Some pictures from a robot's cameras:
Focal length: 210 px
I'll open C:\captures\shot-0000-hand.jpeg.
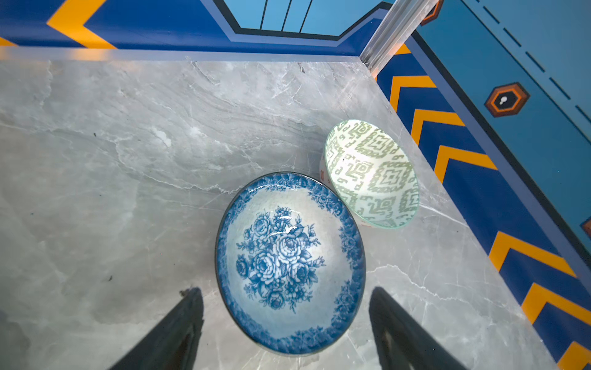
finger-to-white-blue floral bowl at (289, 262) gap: 10.5 centimeters
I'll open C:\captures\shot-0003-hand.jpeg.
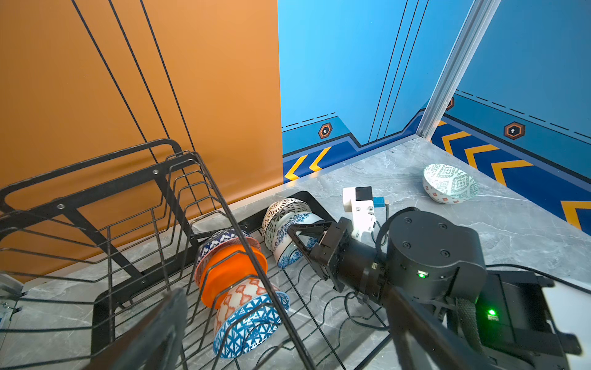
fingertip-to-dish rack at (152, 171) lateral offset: left: 16.6 centimeters
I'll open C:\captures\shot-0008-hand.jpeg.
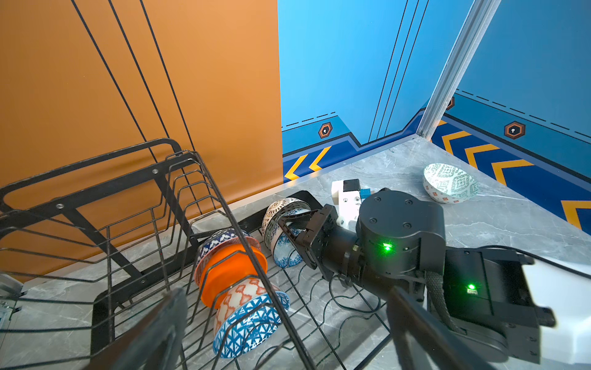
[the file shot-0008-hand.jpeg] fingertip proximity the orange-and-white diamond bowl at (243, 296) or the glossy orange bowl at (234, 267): the orange-and-white diamond bowl
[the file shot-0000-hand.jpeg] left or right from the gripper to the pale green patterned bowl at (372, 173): right
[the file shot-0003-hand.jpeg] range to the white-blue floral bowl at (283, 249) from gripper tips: 25.6 centimeters
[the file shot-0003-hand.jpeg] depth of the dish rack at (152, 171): 26.0 centimeters
